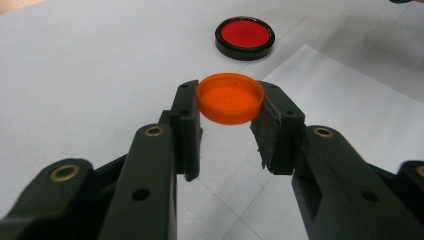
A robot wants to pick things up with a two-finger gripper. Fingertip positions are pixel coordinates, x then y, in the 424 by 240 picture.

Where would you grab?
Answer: [[206, 36], [282, 46]]

